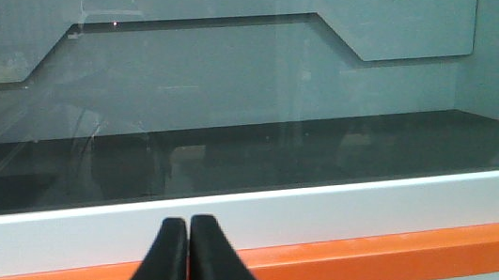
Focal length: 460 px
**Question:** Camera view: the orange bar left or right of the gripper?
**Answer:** Right

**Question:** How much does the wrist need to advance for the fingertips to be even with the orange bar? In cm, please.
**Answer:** 13.5 cm

